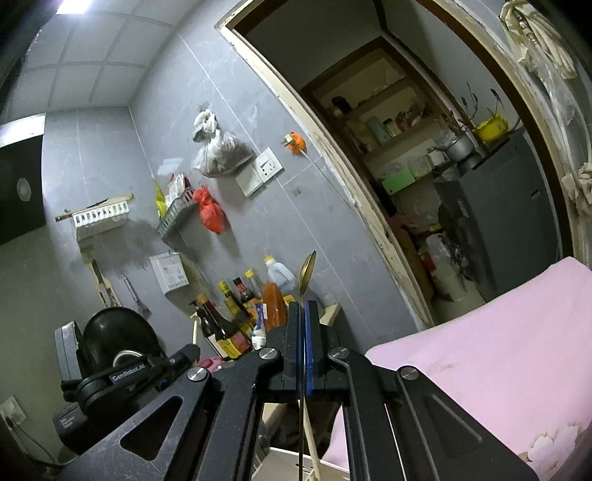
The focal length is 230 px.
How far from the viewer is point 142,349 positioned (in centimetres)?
59.0

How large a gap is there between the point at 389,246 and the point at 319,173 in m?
0.294

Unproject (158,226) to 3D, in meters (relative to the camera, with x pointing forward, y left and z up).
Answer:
(0.861, 0.609, 0.104)

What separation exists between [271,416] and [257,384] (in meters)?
0.402

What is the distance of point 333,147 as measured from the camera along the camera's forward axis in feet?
2.017

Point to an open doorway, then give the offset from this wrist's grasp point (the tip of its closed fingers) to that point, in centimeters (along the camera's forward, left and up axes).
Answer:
[426,167], offset (136.7, -100.5, 68.7)

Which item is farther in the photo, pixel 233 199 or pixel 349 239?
pixel 233 199

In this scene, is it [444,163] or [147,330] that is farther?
[444,163]

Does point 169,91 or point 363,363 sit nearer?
point 363,363

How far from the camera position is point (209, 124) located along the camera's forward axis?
0.639 meters

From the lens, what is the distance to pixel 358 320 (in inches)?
28.55

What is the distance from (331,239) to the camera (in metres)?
0.682

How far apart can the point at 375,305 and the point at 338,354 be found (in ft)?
2.172

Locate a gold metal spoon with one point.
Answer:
(307, 272)

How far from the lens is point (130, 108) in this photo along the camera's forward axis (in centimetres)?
93.1

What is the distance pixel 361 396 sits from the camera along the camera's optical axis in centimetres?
5.6

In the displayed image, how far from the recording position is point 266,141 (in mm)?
664

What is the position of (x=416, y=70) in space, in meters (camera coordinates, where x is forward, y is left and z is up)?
(1.180, -0.931, 1.405)

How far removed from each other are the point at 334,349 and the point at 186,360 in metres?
0.179

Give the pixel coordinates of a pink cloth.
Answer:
(481, 352)
